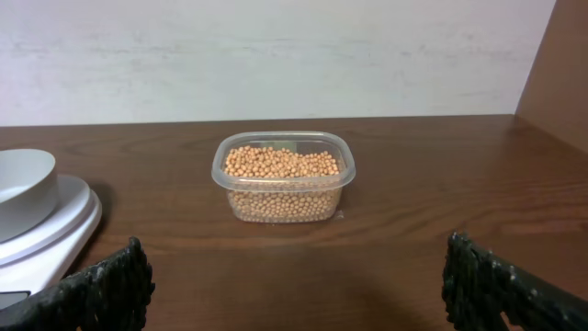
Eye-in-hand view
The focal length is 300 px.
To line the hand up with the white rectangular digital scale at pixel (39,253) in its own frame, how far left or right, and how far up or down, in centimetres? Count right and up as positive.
(-23.9, -12.2)
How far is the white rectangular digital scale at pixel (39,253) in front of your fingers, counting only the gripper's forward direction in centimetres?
14.6
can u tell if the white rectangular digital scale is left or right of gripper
left
